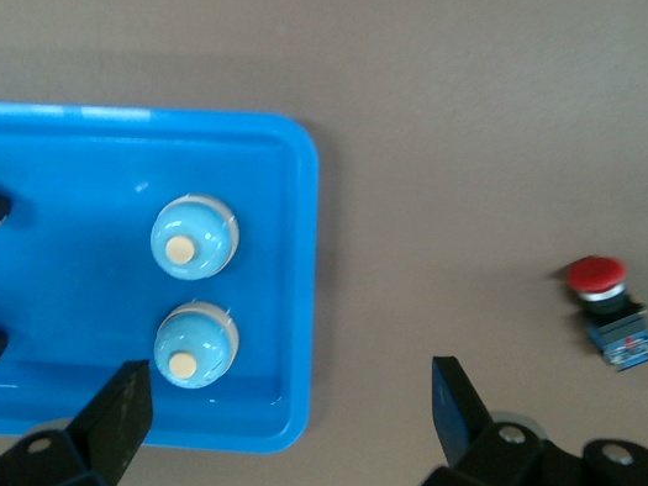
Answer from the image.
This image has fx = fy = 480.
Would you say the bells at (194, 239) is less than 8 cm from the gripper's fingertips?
Nope.

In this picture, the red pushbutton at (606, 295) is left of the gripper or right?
Right.

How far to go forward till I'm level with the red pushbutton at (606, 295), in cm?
Approx. 16.6 cm.

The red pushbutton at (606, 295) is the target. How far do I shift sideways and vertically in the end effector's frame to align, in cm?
21.3 cm right / 3.2 cm down.

